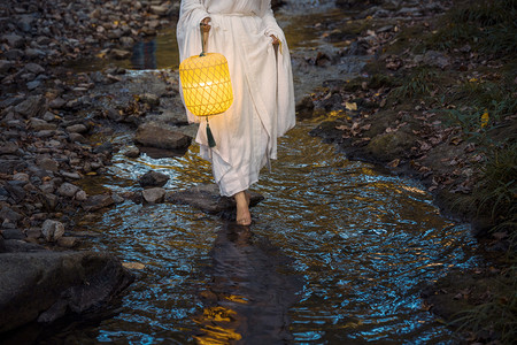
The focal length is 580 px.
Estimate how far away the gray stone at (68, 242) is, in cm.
485.5
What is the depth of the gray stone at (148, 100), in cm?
922.7
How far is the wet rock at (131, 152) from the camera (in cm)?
735.2
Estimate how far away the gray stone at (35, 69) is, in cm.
1043.8
